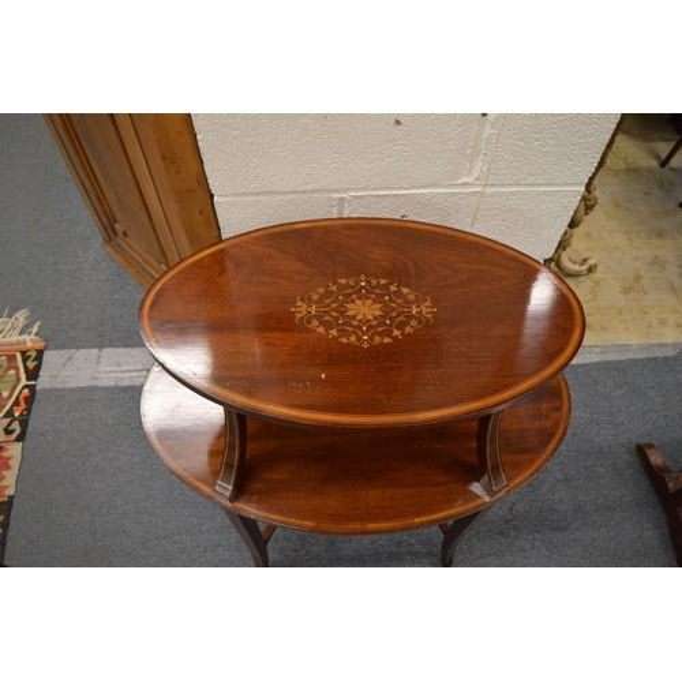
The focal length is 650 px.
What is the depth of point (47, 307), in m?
2.14
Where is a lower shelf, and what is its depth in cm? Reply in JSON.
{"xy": [351, 460], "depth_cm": 127.4}
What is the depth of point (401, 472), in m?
1.25
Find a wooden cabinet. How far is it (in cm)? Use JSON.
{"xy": [139, 186], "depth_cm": 168.6}
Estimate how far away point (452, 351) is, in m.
1.08
